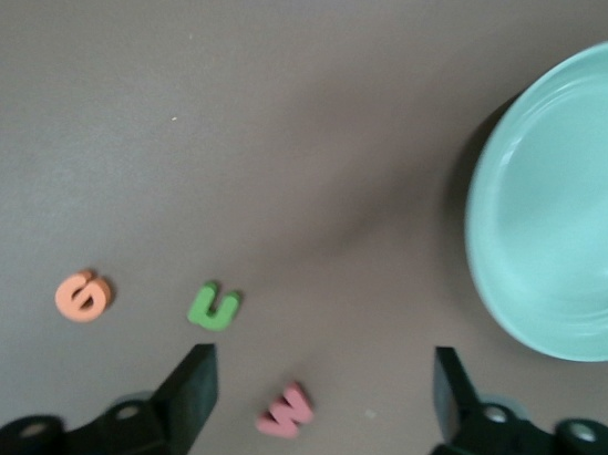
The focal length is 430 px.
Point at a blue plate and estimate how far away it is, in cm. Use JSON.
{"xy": [587, 219], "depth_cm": 27.5}
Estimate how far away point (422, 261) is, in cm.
26.8
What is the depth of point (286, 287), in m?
0.259
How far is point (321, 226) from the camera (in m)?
0.254
